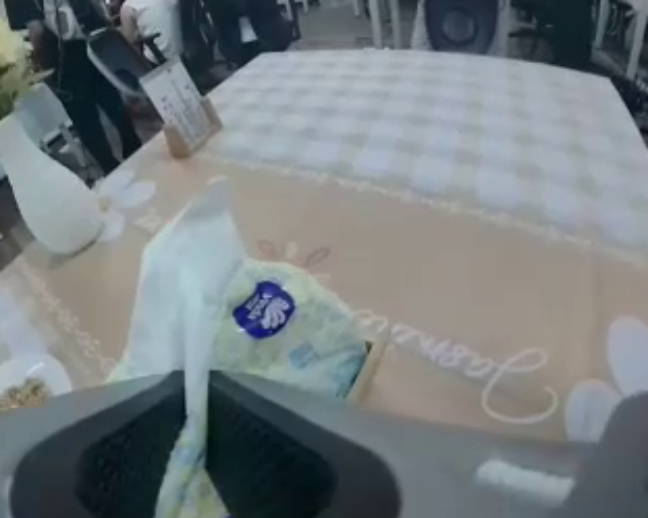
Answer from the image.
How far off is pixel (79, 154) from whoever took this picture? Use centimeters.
approx. 183.4 centimeters
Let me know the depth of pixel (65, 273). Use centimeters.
approx. 31.3 centimeters
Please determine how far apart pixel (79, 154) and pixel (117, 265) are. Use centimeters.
approx. 234.9 centimeters
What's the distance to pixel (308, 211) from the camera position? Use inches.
approx. 14.0 inches
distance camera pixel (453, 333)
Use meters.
approx. 0.261 meters
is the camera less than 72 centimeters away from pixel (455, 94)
yes
